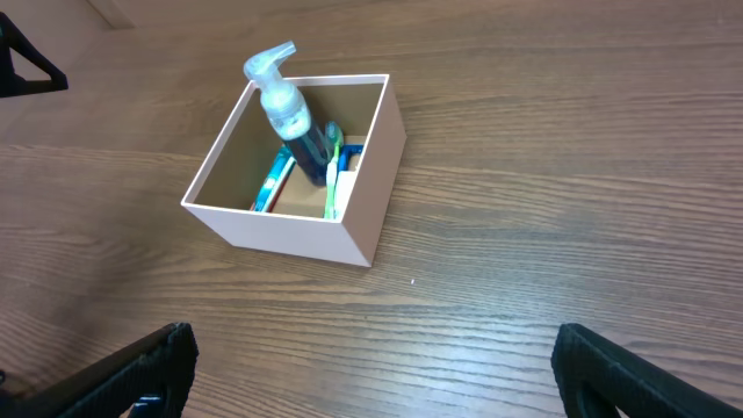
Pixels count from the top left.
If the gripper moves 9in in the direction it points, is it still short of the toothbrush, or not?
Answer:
yes
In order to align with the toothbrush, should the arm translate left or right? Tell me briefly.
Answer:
From what I can see, left.
